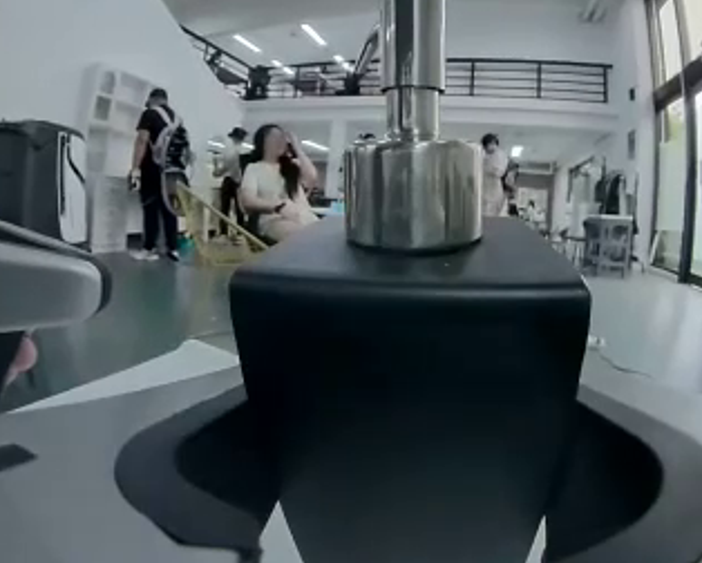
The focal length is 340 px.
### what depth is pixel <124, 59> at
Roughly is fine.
307cm

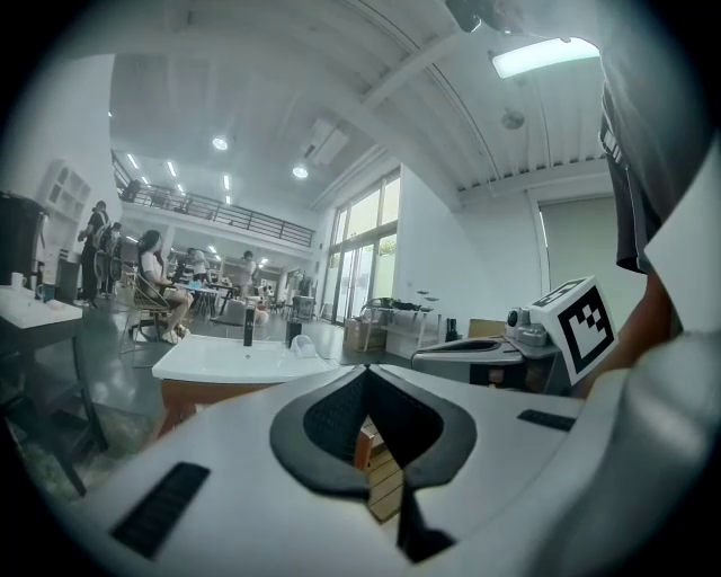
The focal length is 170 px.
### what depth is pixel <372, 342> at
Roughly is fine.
279cm

